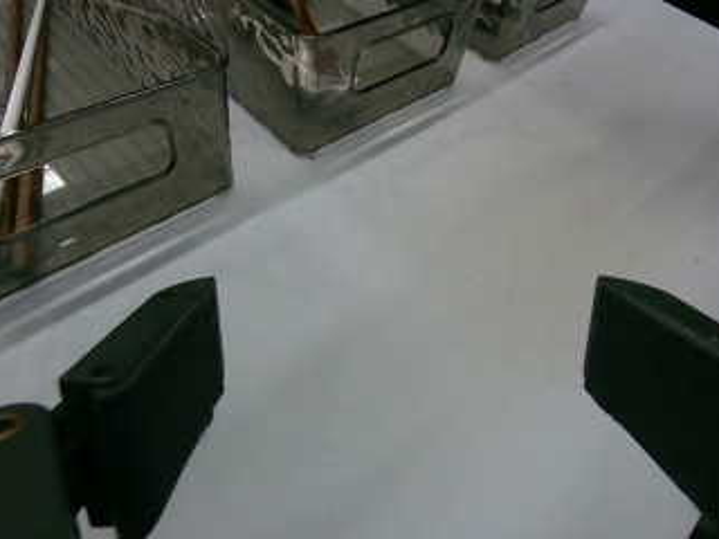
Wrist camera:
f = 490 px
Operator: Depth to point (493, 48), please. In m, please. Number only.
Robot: 0.379
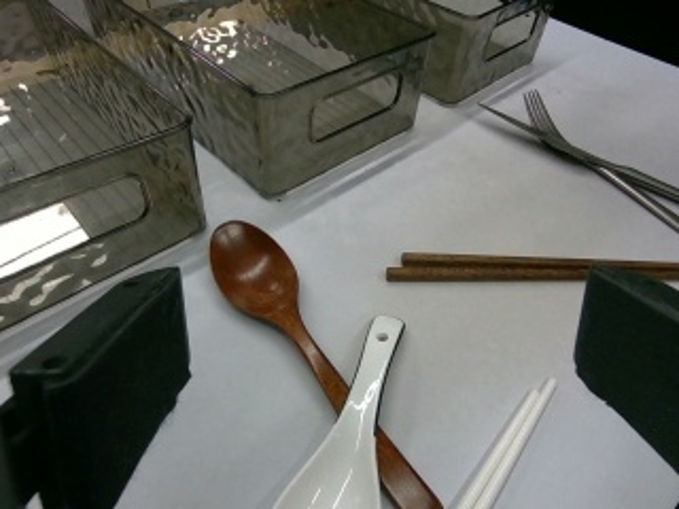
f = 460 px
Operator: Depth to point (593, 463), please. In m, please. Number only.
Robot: 0.205
